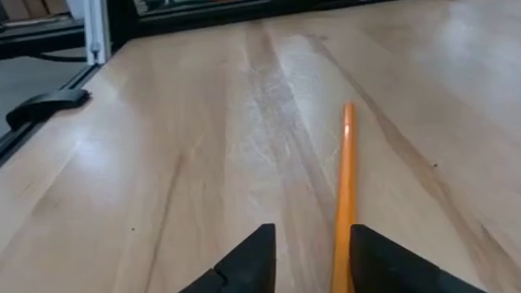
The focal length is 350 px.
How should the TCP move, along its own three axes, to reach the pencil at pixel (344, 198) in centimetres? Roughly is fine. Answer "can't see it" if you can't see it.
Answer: 1 to the right, then 0 up, then 3 forward
